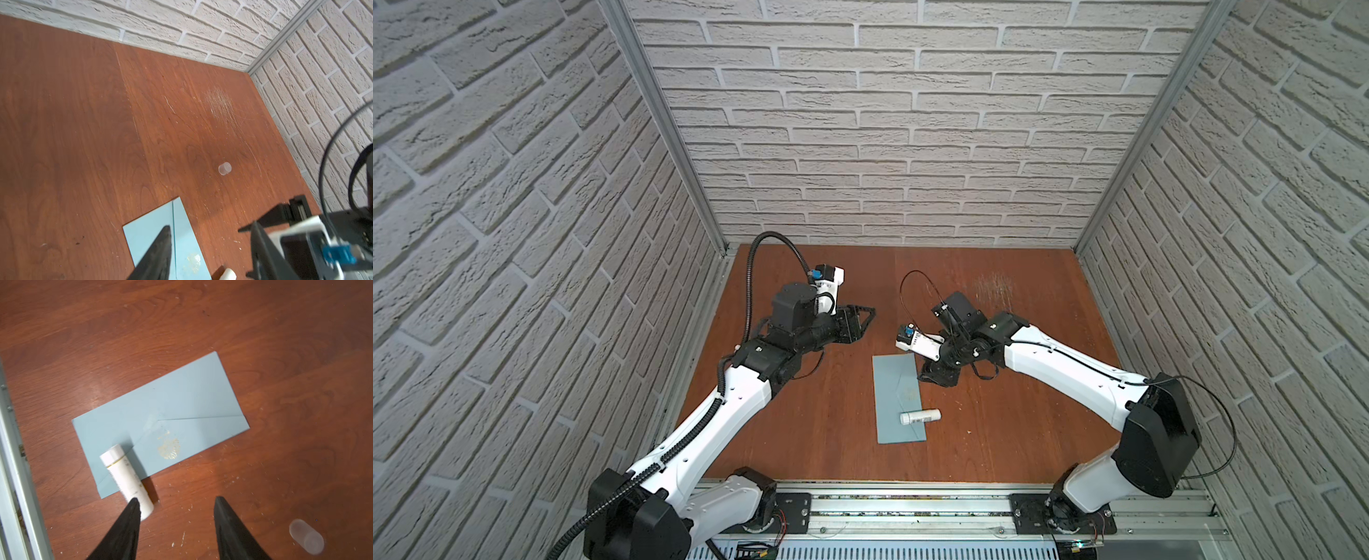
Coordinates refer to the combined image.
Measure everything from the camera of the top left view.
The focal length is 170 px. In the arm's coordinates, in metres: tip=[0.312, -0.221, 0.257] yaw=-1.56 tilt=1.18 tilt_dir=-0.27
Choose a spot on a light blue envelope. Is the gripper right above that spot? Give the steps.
Light blue envelope: at (184, 237)
Spot straight below the gripper: (122, 257)
Offset right in the picture: about 0.101 m
Offset up in the picture: about 0.031 m
Picture right, in the arm's axes = (cos(yaw), sin(yaw)) = (cos(-1.56), sin(-1.56)) = (0.011, -1.000)
Picture up, in the arm's axes = (-sin(yaw), cos(yaw)) = (1.000, 0.011)
Move = offset right * picture right + offset up * picture up = 0.101 * (0.011, -1.000) + 0.031 * (1.000, 0.011) = (0.032, -0.101) m
Target = tip + move = (0.312, -0.221) + (0.032, -0.101) = (0.344, -0.322) m
Length of the move = sqrt(0.032^2 + (-0.101)^2) = 0.106 m
Lined up (within 0.02 m)? 0.106 >= 0.02, so no
